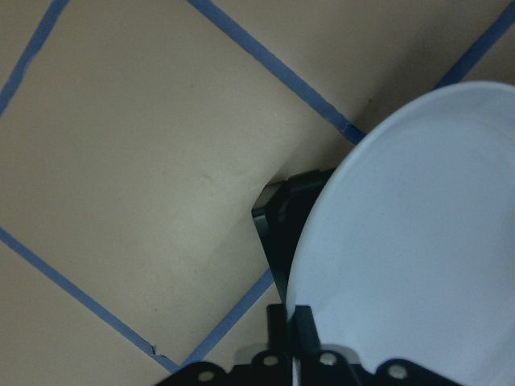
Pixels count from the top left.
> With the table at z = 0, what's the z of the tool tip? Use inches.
~4.6 inches
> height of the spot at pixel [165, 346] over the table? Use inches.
~0.0 inches
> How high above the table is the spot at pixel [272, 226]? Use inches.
~2.3 inches
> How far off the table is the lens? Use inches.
~10.3 inches
